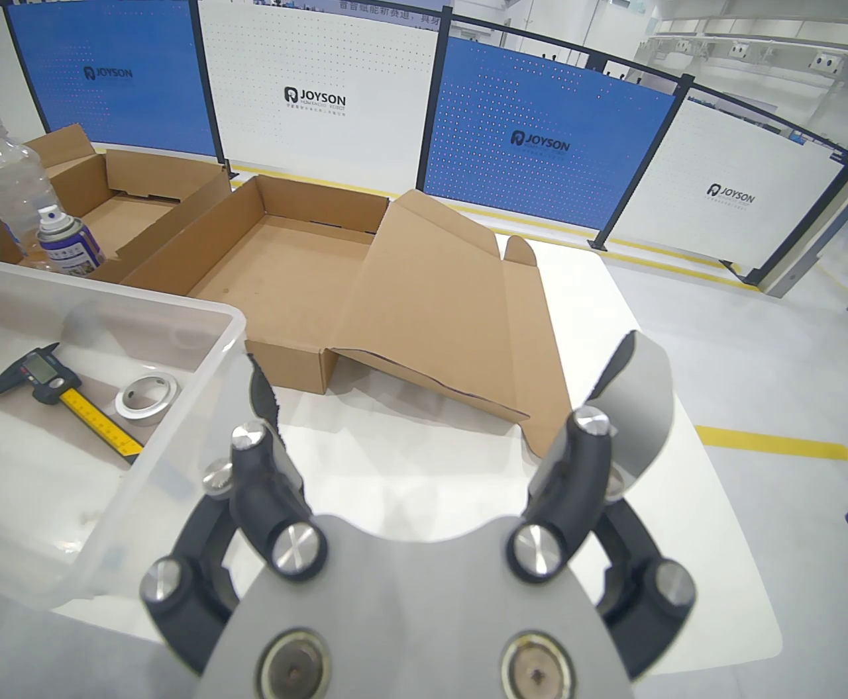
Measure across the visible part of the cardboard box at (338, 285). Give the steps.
Real size ≈ 47.9 cm
Endpoints: (169, 241), (555, 343)
Size in the image = sqrt((555 - 169)^2 + (343 - 241)^2) = 399 px
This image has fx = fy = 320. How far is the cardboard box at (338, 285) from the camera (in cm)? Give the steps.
Distance = focal length * real size / size in the image = 320 * 47.9 / 399 = 38.4 cm
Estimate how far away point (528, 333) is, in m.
0.417
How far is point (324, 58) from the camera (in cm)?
184.9
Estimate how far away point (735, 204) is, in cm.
214.5
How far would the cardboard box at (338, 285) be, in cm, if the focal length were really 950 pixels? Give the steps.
Distance = focal length * real size / size in the image = 950 * 47.9 / 399 = 114.0 cm
